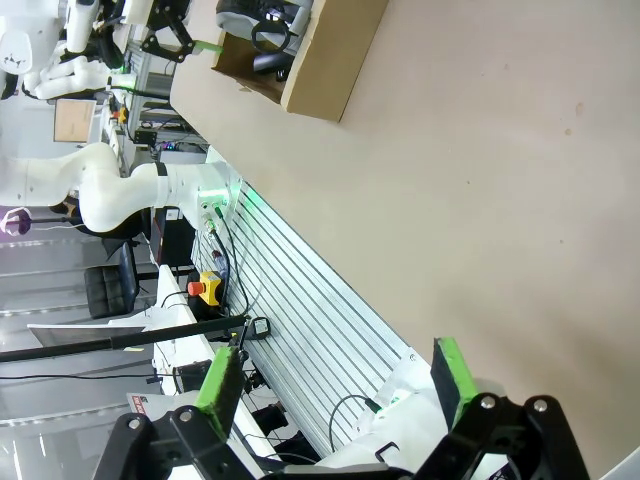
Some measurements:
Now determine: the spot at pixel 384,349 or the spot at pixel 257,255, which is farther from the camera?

The spot at pixel 257,255, by depth.

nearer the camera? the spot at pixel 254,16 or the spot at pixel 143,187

The spot at pixel 254,16, I think.

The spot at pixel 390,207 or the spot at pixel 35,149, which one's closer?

Should be the spot at pixel 390,207.

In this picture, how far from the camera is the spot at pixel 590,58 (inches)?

It's about 8.2 in away.

